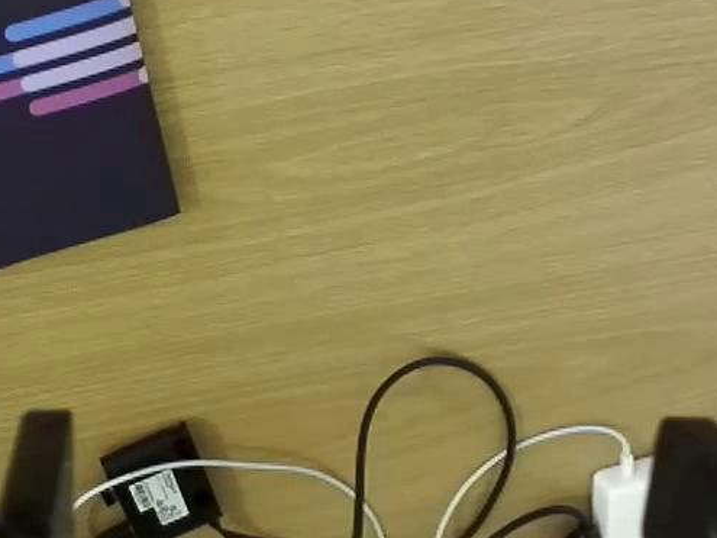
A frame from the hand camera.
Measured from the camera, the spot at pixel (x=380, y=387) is 72.6 centimetres away.
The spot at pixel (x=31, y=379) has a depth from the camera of 63.0 centimetres.
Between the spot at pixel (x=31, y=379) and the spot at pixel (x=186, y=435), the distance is 11.1 centimetres.
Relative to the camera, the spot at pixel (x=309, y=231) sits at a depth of 64.1 centimetres.
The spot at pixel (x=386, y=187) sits 64.2 centimetres from the camera.
